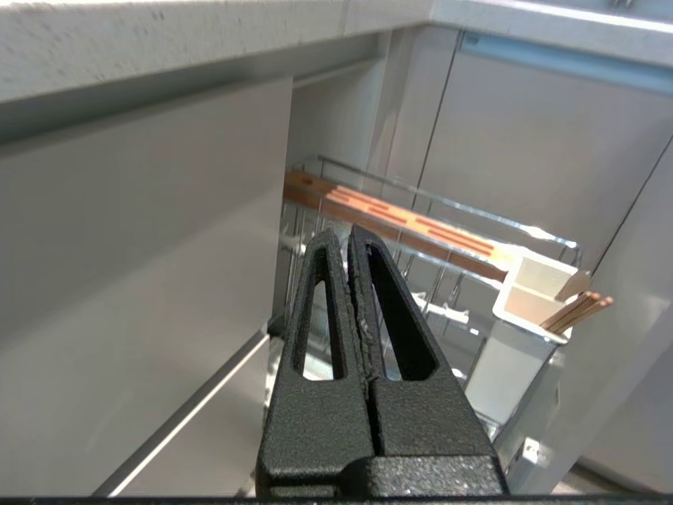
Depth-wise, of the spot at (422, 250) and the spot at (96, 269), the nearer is the spot at (96, 269).
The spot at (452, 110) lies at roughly 75 cm from the camera.
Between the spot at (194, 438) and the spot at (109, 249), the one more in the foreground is the spot at (109, 249).
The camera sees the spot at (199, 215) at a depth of 41 cm.
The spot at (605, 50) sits 61 cm from the camera.
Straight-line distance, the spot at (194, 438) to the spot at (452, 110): 62 cm.
